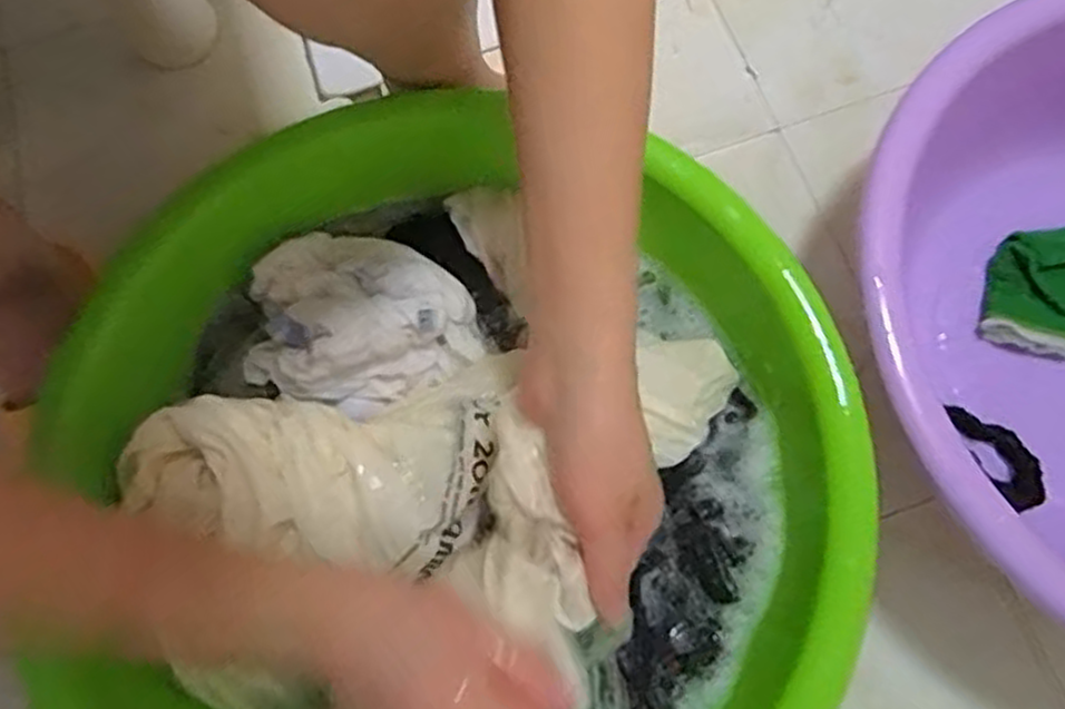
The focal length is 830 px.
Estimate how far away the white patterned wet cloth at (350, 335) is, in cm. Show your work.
Edges: (246, 353), (488, 353)
Physical size ≈ 15.2 cm
Size in the image = 488 - 246 = 242 px
Depth = focal length × physical size / size in the image = 830 × 15.2 / 242 = 52.1 cm
